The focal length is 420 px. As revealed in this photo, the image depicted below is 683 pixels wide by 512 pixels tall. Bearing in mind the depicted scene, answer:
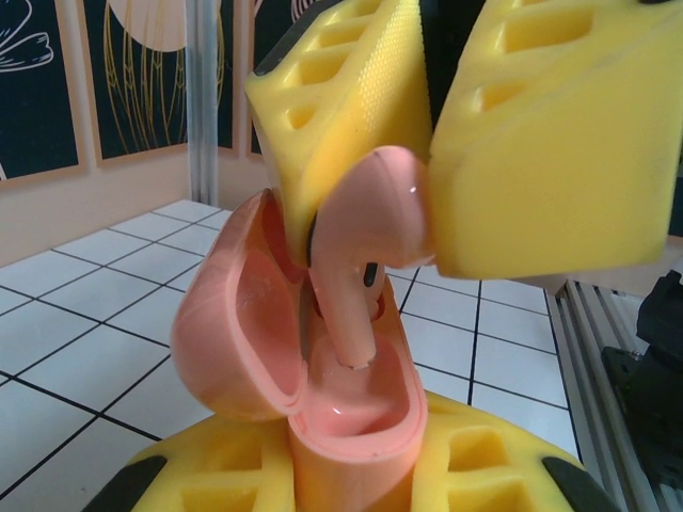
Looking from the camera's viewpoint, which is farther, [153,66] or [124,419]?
[153,66]

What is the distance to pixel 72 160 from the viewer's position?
0.606 m

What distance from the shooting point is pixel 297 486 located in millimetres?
64

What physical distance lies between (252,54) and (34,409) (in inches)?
26.10

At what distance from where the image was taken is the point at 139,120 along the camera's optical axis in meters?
0.708

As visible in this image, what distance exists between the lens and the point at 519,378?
467 millimetres

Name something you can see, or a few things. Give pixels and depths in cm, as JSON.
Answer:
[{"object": "pink earbud", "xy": [368, 229], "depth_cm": 4.9}, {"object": "aluminium post", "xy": [202, 95], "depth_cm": 81.1}, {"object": "salmon-pink charging case", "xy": [352, 426], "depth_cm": 6.8}]

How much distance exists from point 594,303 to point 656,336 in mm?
285

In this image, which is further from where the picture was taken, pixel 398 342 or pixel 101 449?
pixel 101 449

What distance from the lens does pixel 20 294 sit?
1.633 ft

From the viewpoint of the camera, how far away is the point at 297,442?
61mm

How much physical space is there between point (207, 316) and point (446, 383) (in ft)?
1.405

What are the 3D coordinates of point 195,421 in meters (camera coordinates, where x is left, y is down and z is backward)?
(0.124, 0.141, -0.362)

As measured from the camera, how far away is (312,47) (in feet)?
0.255

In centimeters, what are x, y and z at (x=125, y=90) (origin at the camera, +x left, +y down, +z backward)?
(34.1, -26.8, -66.6)

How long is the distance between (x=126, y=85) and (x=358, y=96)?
29.02 inches

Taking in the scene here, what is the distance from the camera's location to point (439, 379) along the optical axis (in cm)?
45.1

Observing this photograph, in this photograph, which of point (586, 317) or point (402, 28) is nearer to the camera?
point (402, 28)
